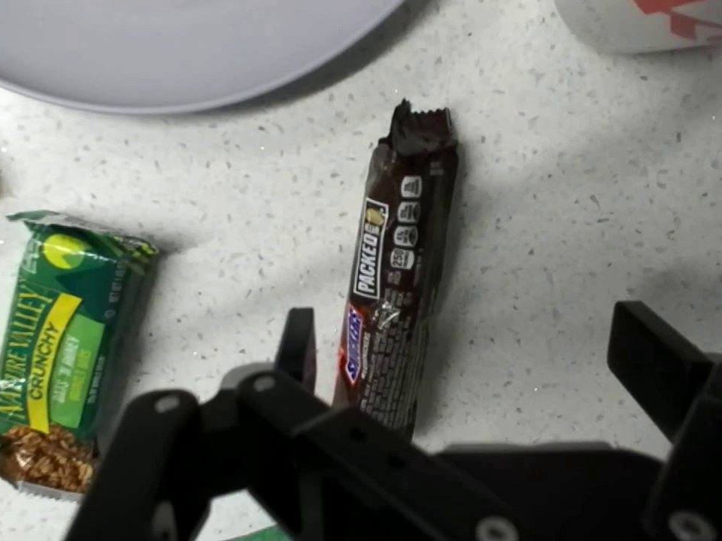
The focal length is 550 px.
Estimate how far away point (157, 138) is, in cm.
20.8
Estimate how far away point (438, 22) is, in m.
0.191
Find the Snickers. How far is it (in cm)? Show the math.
Pixel: (400, 270)
Edge pixels: (352, 261), (442, 275)
Size in pixels = sqrt((442 - 352)**2 + (275 - 261)**2) = 91 px
Actual size ~ 3.3 cm
Depth = focal length * actual size / size in pixels = 550 * 3.3 / 91 = 19.9 cm
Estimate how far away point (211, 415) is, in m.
0.114
